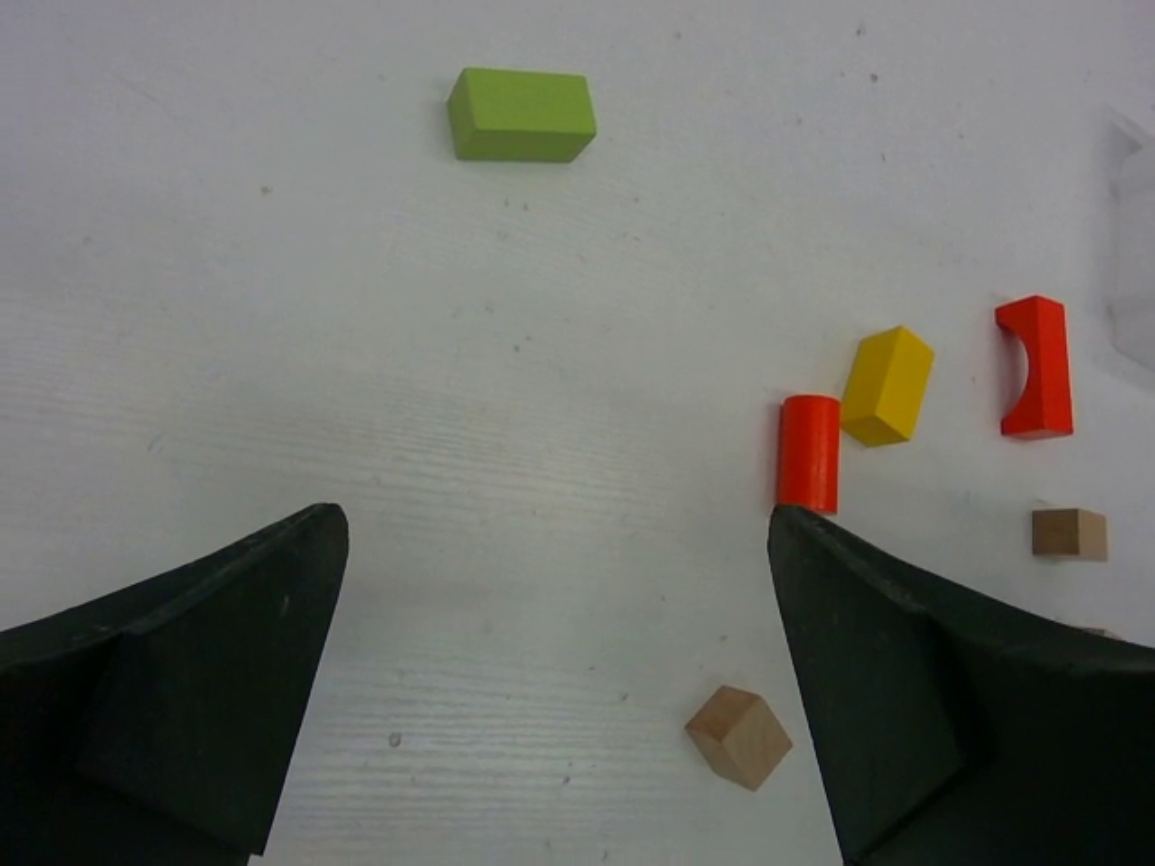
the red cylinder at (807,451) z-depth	30 cm.
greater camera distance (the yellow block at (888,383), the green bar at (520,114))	The yellow block.
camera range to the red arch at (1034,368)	37 cm.
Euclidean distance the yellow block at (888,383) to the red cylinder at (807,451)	5 cm.
